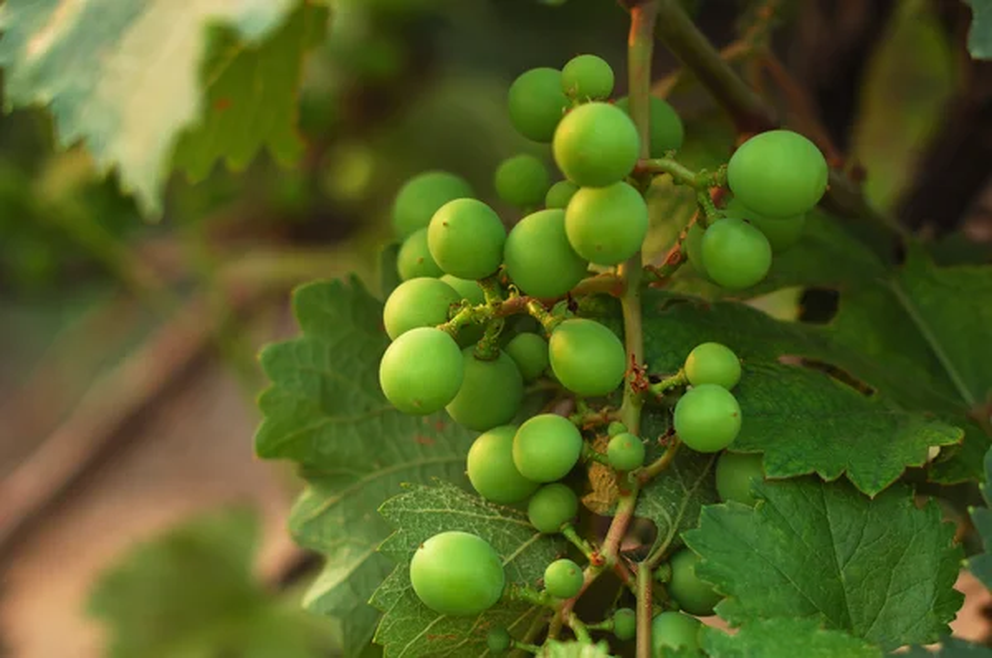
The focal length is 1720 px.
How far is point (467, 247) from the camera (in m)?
0.26
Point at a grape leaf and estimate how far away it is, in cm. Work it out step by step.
Location: (832, 561)
Endpoints: (683, 538), (954, 581)
Size in the image = sqrt((954 - 683)^2 + (581 - 538)^2) = 274 px
Real size ≈ 4.2 cm
Distance from the camera = focal length * real size / size in the image = 1720 * 4.2 / 274 = 26.4 cm
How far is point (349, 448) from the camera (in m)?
0.32
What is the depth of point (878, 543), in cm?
26.9
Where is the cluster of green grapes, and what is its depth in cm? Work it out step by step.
Location: (562, 343)
Endpoints: (493, 650), (607, 65)
Size in the image = sqrt((607 - 493)^2 + (650 - 65)^2) = 596 px
Real size ≈ 9.1 cm
Distance from the camera = focal length * real size / size in the image = 1720 * 9.1 / 596 = 26.3 cm
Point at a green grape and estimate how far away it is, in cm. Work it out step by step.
Location: (777, 174)
Endpoints: (728, 169), (825, 177)
Size in the image = sqrt((825 - 728)^2 + (177 - 169)^2) = 97 px
Real size ≈ 1.5 cm
Distance from the camera = focal length * real size / size in the image = 1720 * 1.5 / 97 = 26.6 cm
